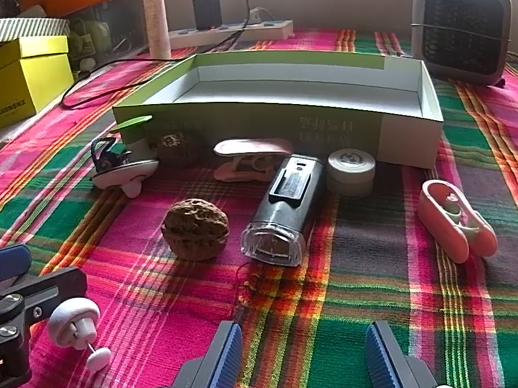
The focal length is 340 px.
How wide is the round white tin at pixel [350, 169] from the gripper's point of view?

0.026 m

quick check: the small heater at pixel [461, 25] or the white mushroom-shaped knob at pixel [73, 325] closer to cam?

the white mushroom-shaped knob

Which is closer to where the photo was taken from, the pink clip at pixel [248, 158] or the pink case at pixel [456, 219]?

the pink case

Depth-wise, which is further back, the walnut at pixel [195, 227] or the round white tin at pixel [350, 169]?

the round white tin

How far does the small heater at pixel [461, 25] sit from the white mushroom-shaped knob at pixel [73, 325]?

0.430 m

